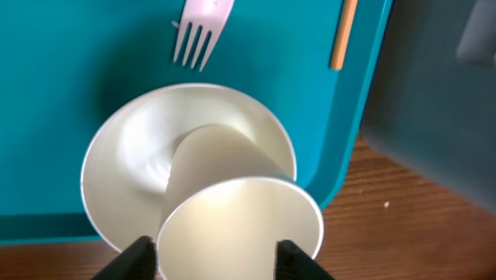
**What is the lateral distance, with direction, from the gripper tips to the teal tray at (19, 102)? Report lengths in inches.**
5 inches left

**Tell me the up/down offset of the fork relative to the end effector's line of sight in the wrist image. Report lengths in inches.**
3 inches up

**I want to know the distance between the gripper fingertips and the white bowl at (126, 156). Report lengths in inches.**
approx. 4 inches

**you need to point at the teal tray - up or down in your camera picture?**
up

**How deep is the fork relative to the fingertips, in the gripper's pointing direction? Report lengths in inches.**
approx. 4 inches

**How much reach is still needed along the approach axis to get level with the teal tray? Report lengths in inches.**
approx. 4 inches

